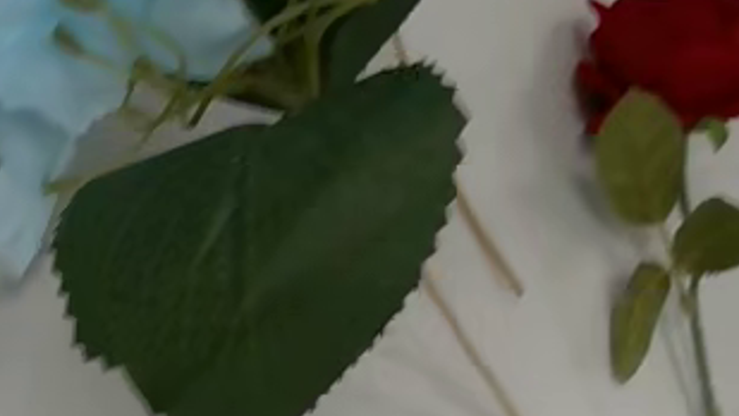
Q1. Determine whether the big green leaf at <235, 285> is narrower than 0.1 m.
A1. Yep.

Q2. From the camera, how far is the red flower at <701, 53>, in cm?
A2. 38.0 cm.

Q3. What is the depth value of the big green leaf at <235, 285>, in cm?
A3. 17.8 cm.

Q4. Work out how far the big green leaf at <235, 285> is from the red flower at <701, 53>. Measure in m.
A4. 0.276 m.

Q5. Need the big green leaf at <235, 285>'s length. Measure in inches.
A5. 3.3 in.

